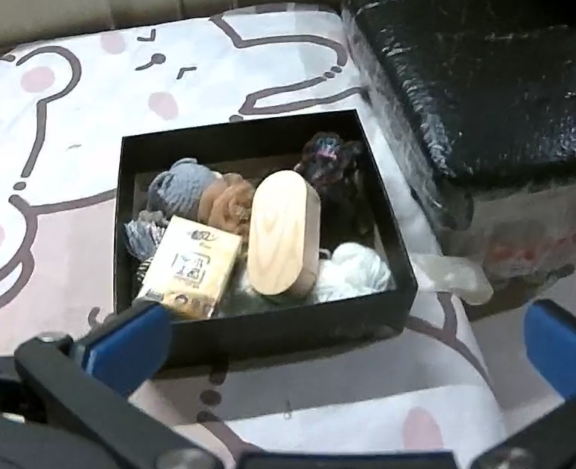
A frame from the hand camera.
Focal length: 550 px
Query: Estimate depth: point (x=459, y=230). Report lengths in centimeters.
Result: 46.0 centimeters
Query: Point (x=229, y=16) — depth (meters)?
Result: 0.657 meters
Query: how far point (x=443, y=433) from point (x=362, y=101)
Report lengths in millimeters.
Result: 353 millimeters
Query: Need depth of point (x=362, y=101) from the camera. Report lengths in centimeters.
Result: 57.5 centimeters
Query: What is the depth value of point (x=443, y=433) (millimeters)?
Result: 366 millimeters
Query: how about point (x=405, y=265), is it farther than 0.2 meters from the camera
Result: Yes
